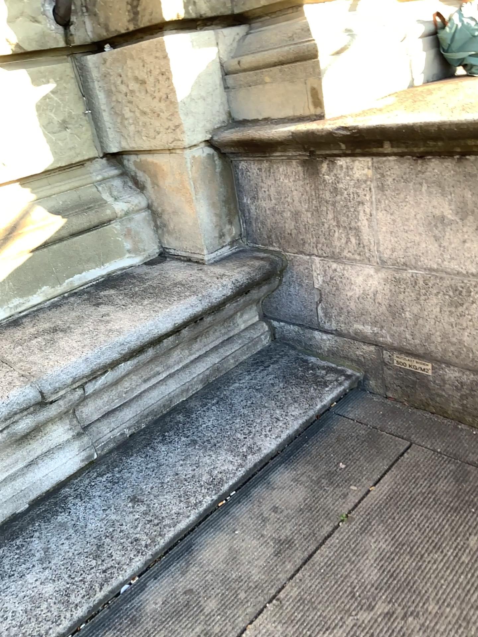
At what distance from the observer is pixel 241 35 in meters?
2.42

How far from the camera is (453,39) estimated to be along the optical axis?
2578 millimetres

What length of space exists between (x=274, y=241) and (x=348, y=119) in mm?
765

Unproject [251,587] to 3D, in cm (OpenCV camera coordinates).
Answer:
(4, 91, 173)

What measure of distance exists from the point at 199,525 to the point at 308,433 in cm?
67

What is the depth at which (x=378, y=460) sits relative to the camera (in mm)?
2166

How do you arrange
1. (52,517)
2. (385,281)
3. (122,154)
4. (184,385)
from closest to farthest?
(52,517)
(385,281)
(184,385)
(122,154)

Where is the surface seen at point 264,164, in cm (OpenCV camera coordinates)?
(12, -69, 248)

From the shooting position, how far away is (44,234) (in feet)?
8.00

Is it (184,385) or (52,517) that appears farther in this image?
(184,385)

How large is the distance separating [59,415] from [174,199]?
3.91ft

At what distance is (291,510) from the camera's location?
2.00 meters

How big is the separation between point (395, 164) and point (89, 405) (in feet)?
5.20

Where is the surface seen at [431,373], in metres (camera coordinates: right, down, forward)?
(0.84, 0.27, 2.29)

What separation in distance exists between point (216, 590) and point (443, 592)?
0.71 metres

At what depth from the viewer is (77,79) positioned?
100.0 inches

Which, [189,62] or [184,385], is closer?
[189,62]

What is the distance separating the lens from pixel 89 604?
1.65m

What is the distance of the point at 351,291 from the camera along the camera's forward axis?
8.02 feet

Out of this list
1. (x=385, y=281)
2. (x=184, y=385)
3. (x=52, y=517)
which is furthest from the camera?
(x=184, y=385)

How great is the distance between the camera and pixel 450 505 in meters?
1.90

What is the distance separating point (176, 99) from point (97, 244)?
80 centimetres

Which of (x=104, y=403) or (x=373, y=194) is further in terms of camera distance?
(x=104, y=403)
